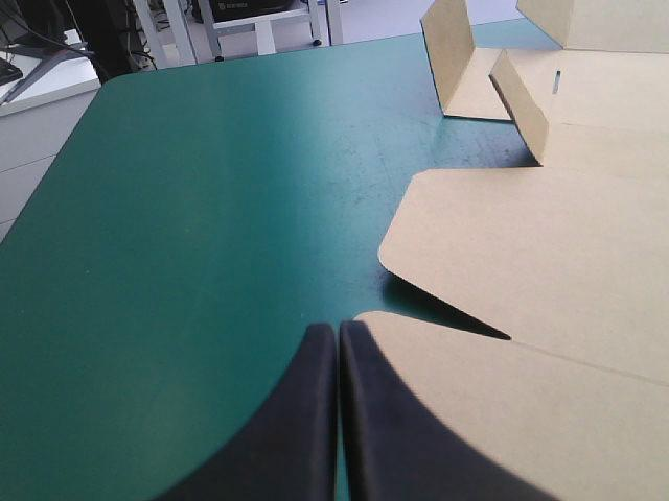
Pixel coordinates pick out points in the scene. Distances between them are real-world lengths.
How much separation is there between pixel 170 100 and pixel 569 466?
21.05 inches

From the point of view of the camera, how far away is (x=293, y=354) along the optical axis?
320mm

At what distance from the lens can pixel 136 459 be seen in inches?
10.91

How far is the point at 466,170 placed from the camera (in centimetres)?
44.4

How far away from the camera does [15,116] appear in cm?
104.2

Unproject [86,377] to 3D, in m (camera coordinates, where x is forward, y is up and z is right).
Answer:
(0.320, -0.094, -0.150)

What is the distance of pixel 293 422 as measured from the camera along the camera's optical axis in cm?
7.7

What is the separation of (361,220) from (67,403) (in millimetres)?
235

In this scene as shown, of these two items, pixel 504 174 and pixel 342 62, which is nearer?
pixel 504 174

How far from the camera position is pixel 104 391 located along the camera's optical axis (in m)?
0.311

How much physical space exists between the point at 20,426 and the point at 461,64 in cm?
52.3

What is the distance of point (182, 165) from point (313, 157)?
4.96 inches

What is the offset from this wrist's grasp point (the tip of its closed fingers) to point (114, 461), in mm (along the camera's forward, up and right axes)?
(157, -95, -116)

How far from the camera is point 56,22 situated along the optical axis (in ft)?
4.531

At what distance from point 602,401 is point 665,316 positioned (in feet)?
0.259

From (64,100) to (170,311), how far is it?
928mm

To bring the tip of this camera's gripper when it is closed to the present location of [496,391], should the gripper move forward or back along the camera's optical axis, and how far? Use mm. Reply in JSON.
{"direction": "forward", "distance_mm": 163}

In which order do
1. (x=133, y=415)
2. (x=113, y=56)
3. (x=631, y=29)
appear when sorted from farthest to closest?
(x=113, y=56) → (x=631, y=29) → (x=133, y=415)

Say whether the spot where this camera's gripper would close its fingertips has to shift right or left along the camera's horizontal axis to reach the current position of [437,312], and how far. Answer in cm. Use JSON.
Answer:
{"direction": "right", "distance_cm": 6.8}

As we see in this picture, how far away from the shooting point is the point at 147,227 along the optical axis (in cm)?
43.0

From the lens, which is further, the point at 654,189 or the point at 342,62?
the point at 342,62

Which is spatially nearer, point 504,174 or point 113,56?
point 504,174

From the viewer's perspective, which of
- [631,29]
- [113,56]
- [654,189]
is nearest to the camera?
[654,189]

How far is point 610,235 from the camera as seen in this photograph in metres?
0.377

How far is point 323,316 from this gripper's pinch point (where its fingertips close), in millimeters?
223

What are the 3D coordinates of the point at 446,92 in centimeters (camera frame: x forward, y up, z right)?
(54.0, 13.8, 12.1)

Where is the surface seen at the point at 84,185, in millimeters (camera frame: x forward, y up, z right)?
(484, 37, -229)
